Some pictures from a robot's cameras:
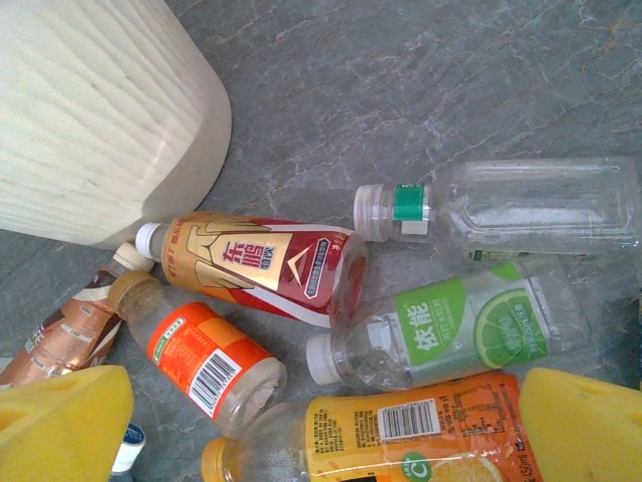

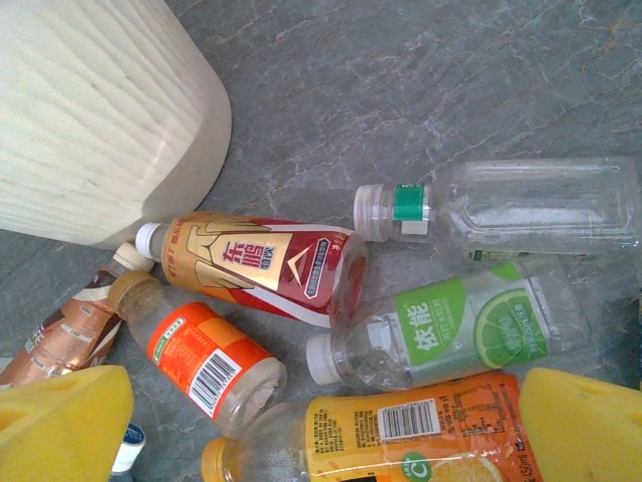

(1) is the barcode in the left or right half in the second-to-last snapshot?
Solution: left
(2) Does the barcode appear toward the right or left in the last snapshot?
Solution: left
